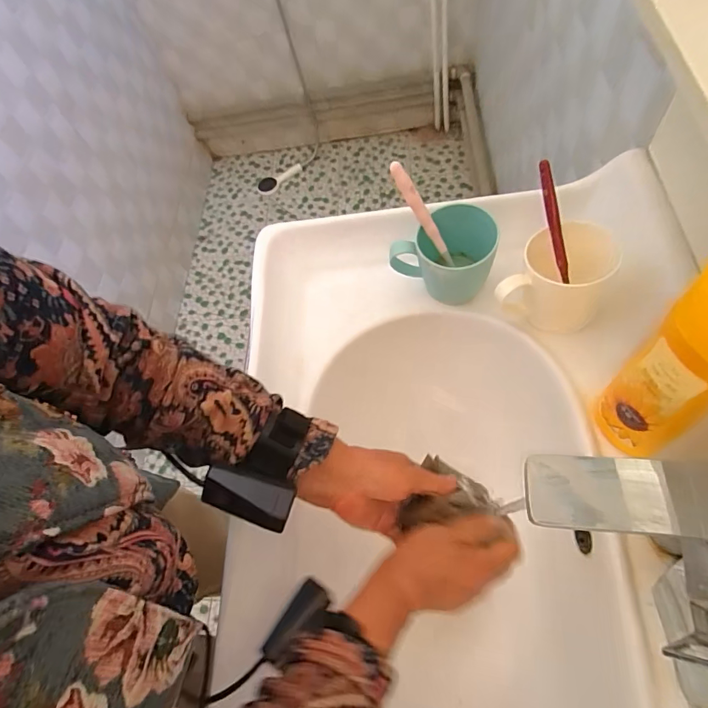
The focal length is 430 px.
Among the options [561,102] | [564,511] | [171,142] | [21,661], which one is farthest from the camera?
[171,142]

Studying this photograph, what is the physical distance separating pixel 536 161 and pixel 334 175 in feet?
3.60

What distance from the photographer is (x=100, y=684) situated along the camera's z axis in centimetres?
17.2

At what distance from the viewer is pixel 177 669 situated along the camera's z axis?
0.763 ft

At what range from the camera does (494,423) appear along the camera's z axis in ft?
1.68

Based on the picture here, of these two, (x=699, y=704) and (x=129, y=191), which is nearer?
(x=699, y=704)

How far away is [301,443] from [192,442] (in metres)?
0.09

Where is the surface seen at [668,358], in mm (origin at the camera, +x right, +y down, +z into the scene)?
(217, 4, 300)

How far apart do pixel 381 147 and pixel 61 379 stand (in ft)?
6.58

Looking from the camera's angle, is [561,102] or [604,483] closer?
[604,483]

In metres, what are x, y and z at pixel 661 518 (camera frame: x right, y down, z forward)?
(0.178, 0.096, 0.249)

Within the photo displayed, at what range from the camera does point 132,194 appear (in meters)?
1.43

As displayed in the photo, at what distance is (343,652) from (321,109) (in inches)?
82.12

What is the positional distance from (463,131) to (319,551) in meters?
1.84

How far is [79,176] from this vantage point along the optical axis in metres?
1.25

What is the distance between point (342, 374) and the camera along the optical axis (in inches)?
22.59

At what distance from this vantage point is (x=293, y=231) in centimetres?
59.0

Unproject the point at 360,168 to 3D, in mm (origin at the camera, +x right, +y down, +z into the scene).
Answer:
(29, -843, 1981)

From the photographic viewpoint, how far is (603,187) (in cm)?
53.5

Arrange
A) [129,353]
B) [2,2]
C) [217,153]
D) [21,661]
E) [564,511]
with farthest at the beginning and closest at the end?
[217,153], [2,2], [129,353], [564,511], [21,661]

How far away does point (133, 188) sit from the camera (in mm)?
1419

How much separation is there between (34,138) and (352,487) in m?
1.29

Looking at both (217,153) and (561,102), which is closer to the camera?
(561,102)
